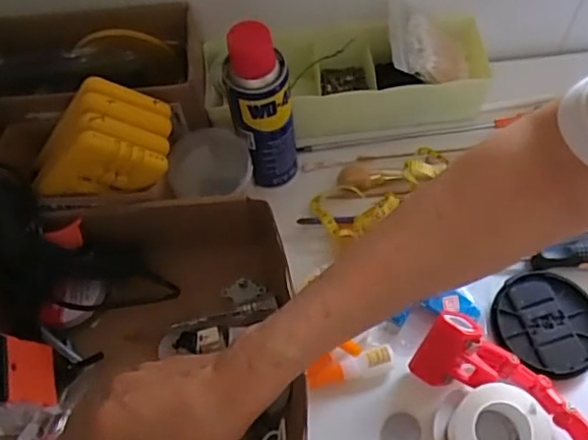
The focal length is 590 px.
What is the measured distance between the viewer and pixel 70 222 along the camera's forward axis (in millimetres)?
480

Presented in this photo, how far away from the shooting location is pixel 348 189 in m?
0.546

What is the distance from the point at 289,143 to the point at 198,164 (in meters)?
0.089

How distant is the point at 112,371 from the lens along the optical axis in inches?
19.73

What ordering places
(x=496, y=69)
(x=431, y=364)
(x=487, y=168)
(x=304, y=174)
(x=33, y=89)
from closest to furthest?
(x=487, y=168) → (x=431, y=364) → (x=33, y=89) → (x=304, y=174) → (x=496, y=69)

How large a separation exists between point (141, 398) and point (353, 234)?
0.236 m

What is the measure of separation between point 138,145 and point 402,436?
0.303m

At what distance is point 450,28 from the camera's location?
58.1cm

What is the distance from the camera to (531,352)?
1.543ft

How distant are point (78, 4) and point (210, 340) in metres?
0.318

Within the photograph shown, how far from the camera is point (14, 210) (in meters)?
0.466

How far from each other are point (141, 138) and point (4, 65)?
0.137m

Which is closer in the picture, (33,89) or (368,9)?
(33,89)

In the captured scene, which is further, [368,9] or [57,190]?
[368,9]

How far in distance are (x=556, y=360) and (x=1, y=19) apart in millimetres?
560

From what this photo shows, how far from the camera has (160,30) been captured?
1.811ft

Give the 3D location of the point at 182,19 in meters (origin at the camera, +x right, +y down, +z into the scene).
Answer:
(-0.101, -0.183, 0.547)

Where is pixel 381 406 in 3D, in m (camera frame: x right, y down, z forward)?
(0.071, 0.150, 0.466)

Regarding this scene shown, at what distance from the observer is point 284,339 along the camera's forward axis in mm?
323

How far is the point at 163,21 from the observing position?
21.50 inches

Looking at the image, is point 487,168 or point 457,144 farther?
point 457,144

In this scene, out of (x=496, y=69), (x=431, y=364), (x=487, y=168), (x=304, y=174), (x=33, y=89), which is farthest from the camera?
(x=496, y=69)

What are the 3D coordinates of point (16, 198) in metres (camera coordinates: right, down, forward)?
(-0.213, -0.016, 0.467)
